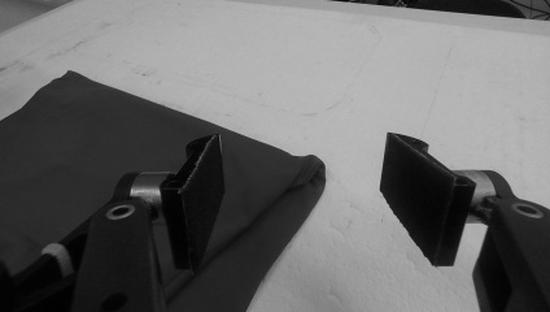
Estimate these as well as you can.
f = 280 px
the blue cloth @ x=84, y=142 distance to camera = 259 millimeters.
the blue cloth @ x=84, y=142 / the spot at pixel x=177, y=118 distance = 89 millimeters.
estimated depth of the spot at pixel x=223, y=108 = 268 millimeters.
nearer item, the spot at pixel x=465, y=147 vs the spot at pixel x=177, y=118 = The spot at pixel x=465, y=147.
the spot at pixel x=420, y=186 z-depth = 84 millimeters.
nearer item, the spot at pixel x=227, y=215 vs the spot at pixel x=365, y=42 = The spot at pixel x=227, y=215.
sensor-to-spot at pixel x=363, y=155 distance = 209 millimeters.
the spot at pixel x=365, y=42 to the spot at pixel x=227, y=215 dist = 249 millimeters.
